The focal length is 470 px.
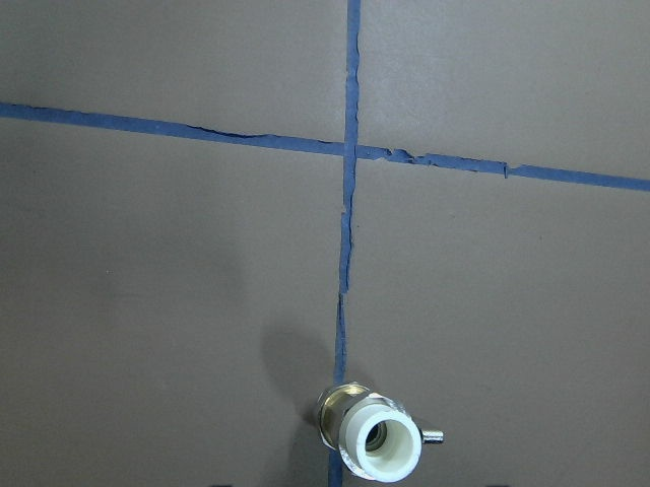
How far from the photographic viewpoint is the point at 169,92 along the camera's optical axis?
32.7cm

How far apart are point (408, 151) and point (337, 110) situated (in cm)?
6.1

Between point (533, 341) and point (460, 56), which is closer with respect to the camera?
point (533, 341)

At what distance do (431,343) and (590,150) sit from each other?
0.21 m

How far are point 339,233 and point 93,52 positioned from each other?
20.9 centimetres

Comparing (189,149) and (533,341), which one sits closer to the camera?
(189,149)

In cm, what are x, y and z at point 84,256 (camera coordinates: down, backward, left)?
(0.6, -30.0, 15.3)

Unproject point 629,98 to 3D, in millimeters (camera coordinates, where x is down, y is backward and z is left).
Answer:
(-126, -402, -260)

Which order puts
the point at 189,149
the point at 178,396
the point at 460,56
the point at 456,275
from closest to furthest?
the point at 178,396 < the point at 189,149 < the point at 456,275 < the point at 460,56

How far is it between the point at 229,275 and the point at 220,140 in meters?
0.10

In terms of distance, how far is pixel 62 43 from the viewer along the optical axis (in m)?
0.32

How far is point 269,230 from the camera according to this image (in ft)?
1.07

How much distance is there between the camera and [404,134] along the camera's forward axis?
1.169 feet

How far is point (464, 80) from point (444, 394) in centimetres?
24.0

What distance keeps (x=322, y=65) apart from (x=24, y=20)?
204 mm

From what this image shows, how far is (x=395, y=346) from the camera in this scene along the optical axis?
0.33 meters

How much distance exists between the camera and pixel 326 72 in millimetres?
352

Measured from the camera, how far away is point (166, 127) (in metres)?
0.32

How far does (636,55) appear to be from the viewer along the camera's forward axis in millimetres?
411

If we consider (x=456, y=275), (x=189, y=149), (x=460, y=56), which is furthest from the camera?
(x=460, y=56)

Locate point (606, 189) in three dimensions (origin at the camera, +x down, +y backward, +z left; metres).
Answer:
(-0.047, -0.383, -0.229)

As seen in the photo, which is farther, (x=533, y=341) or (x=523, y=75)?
(x=523, y=75)

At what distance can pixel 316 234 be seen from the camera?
1.087 feet
